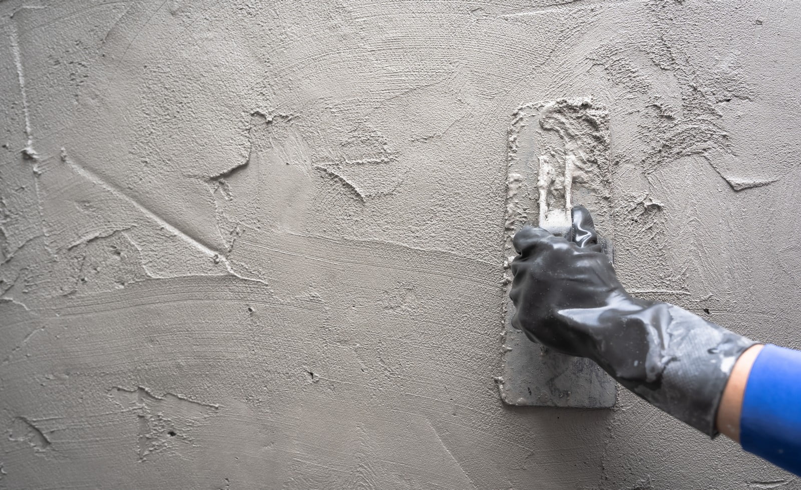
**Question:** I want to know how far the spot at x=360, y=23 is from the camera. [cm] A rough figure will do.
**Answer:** Looks like 64 cm.

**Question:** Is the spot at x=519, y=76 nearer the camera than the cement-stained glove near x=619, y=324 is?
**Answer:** No

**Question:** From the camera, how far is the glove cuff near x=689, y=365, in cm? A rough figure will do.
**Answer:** 46 cm, roughly.

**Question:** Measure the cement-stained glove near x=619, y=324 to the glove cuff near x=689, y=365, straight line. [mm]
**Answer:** It's about 60 mm.

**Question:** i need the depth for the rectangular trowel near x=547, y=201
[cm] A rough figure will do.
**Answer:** I'd estimate 59 cm.

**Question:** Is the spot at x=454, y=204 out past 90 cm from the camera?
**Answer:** No

